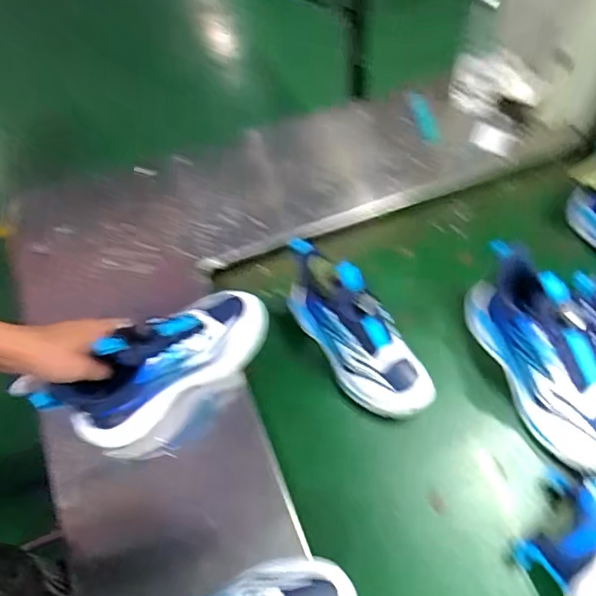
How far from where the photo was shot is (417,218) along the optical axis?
2.582 feet

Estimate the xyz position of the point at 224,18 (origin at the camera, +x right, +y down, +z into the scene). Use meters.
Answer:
(-0.293, -1.165, 2.446)

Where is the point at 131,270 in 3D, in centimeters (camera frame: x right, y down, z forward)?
(-22.4, -3.0, 74.4)

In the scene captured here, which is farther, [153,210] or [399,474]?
[153,210]

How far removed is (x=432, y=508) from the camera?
0.542 m

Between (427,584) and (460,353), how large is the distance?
0.290m

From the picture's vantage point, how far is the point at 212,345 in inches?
23.14

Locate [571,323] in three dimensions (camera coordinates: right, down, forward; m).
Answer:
(0.299, 0.029, 0.528)

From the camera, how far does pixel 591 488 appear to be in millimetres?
484

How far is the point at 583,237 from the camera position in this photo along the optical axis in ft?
2.344

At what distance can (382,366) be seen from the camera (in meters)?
0.597

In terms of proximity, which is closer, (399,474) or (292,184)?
(399,474)

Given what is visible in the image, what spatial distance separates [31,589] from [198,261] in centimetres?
43.5

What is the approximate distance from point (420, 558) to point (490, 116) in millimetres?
716

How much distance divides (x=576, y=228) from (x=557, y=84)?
9.28 inches

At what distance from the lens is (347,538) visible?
1.741 ft

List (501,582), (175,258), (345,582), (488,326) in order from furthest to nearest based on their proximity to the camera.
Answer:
1. (175,258)
2. (488,326)
3. (501,582)
4. (345,582)

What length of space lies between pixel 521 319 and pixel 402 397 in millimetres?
163

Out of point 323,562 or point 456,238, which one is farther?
point 456,238

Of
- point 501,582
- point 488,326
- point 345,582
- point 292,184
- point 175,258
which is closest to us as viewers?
point 345,582

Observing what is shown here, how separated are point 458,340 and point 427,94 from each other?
0.473 meters

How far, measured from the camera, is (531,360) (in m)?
0.560

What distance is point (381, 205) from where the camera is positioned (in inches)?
29.97
